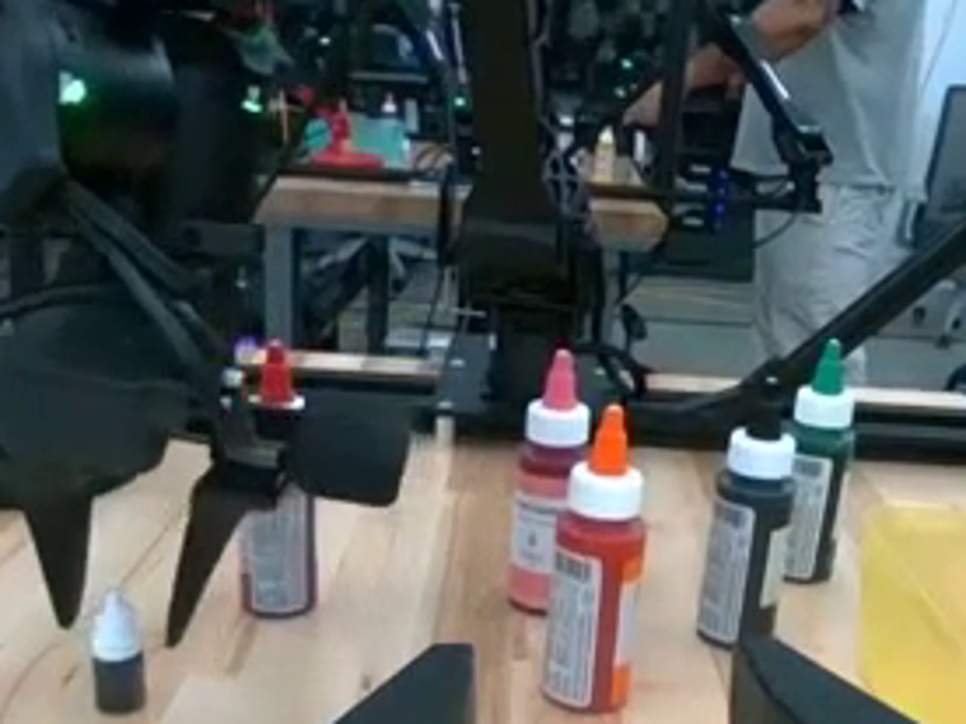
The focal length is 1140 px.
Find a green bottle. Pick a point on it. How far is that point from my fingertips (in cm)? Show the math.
Where the fingertips would meet: at (614, 698), depth ≈ 11.0 cm
Green bottle: at (824, 435), depth ≈ 54.8 cm
Forward = object depth - fingertip depth = 54.8 - 11.0 = 43.8 cm
Right of the fingertips ≈ 14.2 cm
Down from the fingertips ≈ -5.0 cm
Total distance = √(forward² + right² + down²) = √(43.8² + 14.2² + (-5.0)²) = 46.3 cm
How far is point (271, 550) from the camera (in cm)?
49.4
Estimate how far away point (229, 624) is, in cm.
49.8
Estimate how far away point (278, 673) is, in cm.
46.2
